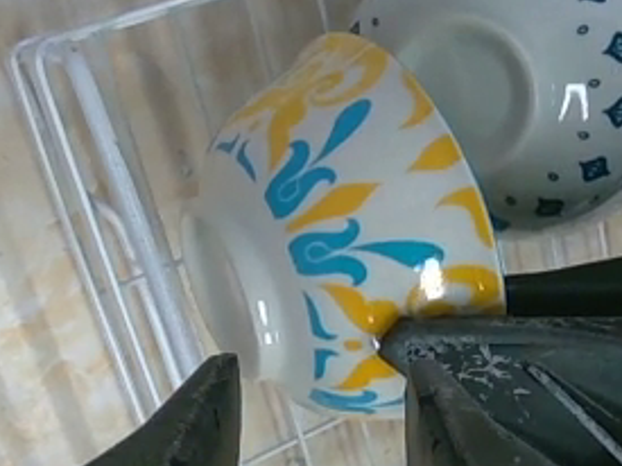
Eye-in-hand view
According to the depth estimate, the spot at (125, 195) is 20 cm from the camera.
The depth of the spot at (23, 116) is 32 cm.
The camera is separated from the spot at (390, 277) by 21 cm.
